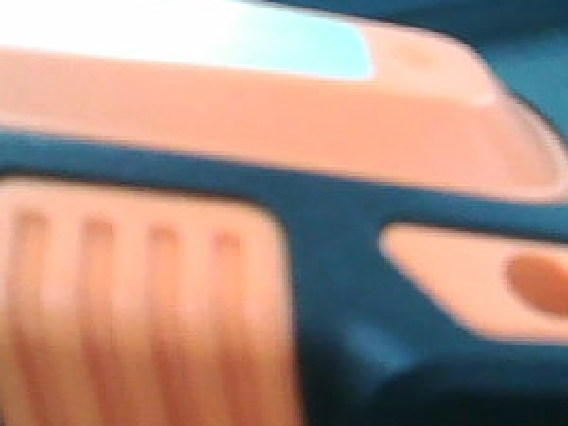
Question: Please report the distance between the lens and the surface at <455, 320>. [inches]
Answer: 2.4

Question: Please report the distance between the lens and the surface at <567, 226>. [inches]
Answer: 2.7

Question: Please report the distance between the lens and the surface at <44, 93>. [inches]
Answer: 2.9

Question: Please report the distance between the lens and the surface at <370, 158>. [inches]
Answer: 2.8

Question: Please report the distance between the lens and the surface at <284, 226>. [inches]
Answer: 2.6

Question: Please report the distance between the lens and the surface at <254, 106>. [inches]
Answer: 3.0

